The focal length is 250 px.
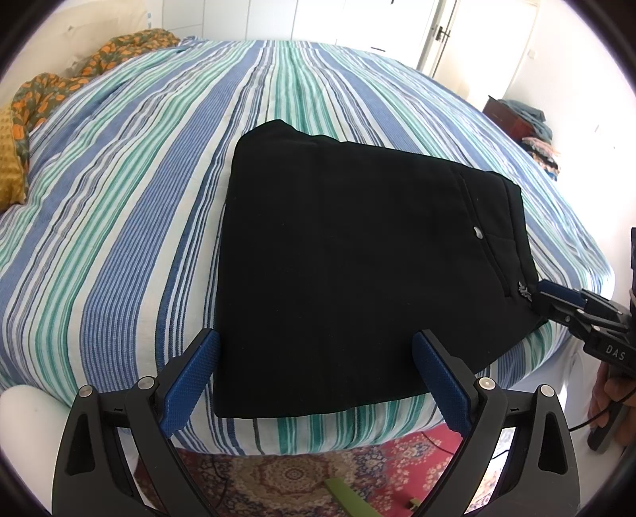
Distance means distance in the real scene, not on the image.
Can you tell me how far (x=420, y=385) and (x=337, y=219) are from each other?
11.1 centimetres

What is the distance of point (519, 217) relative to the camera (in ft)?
0.608

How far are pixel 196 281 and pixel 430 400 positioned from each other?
0.587ft

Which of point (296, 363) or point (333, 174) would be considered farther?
point (333, 174)

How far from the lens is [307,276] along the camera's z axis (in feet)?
0.432

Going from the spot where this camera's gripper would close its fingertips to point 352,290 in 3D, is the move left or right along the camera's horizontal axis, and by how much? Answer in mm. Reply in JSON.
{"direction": "right", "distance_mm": 21}

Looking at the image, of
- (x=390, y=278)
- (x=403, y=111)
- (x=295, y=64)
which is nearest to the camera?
(x=390, y=278)

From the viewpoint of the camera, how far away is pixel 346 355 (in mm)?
113

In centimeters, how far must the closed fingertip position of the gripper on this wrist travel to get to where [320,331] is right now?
1.4

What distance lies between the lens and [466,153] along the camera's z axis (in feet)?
1.276

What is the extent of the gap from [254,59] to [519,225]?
898 millimetres

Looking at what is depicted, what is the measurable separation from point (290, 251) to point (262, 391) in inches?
3.03

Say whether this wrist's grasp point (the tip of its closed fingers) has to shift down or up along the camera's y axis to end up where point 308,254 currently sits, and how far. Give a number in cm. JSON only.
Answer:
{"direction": "up", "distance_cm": 3.9}

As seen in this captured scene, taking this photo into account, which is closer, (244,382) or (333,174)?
(244,382)

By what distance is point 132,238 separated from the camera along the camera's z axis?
16.5 cm

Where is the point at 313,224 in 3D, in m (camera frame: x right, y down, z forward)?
(-0.001, -0.024, 0.150)

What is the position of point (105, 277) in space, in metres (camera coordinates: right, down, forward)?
(-0.160, 0.012, 0.136)

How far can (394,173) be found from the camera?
184mm

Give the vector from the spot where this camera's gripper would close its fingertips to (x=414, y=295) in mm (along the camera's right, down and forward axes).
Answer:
(59, -16, 4)

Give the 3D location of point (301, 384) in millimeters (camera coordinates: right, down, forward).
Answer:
(-6, 56, 104)

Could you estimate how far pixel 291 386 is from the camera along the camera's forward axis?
10.3cm

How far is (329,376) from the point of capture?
107 millimetres

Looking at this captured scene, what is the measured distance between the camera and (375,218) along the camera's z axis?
0.161 meters

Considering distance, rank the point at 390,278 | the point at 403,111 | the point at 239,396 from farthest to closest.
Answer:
the point at 403,111 > the point at 390,278 > the point at 239,396

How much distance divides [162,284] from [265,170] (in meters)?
0.112

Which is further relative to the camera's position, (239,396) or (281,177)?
(281,177)

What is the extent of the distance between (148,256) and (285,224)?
4.42 inches
